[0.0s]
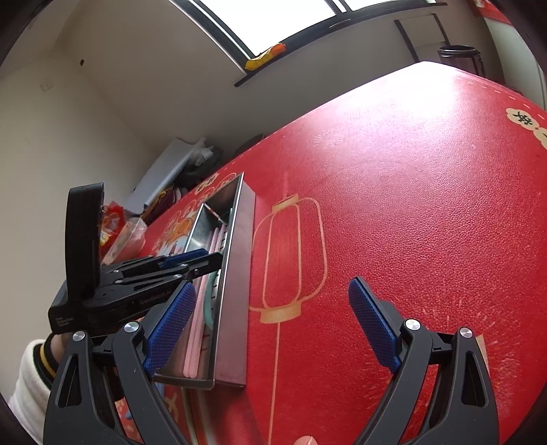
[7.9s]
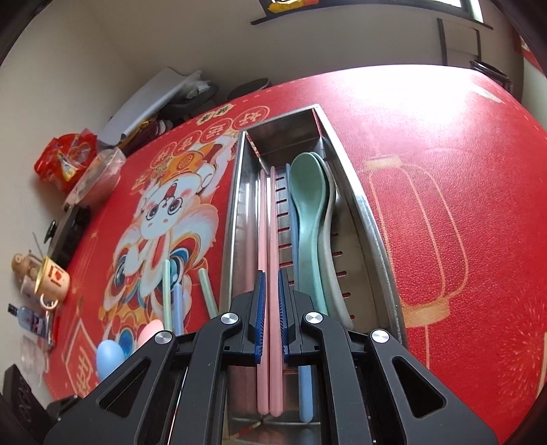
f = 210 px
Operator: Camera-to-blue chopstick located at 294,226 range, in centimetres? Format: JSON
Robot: {"estimate_cm": 16.3}
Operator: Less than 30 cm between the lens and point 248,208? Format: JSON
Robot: {"estimate": true}
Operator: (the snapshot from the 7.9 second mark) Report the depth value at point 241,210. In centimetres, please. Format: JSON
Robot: {"estimate_cm": 16.4}
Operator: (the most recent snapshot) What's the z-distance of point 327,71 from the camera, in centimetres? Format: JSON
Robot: {"estimate_cm": 86.7}
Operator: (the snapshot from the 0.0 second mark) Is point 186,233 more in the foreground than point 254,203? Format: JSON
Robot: {"estimate": false}
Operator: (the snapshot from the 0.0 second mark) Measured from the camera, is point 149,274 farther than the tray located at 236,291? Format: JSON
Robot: {"estimate": false}
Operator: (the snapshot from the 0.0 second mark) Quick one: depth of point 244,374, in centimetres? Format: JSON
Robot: {"estimate_cm": 13.8}
